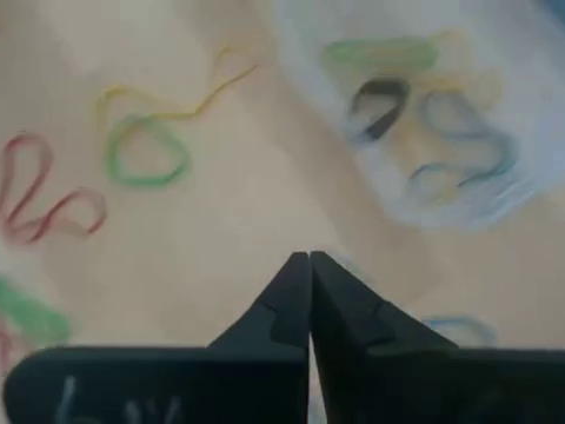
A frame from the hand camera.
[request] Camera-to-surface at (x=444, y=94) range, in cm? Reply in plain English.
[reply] As far as I can tell, the surface at (x=444, y=94) is 29.1 cm from the camera.
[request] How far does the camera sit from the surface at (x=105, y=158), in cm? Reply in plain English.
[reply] From the lens, the surface at (x=105, y=158) is about 28.6 cm away.
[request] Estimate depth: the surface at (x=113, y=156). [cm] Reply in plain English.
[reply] The surface at (x=113, y=156) is at a depth of 28.6 cm.
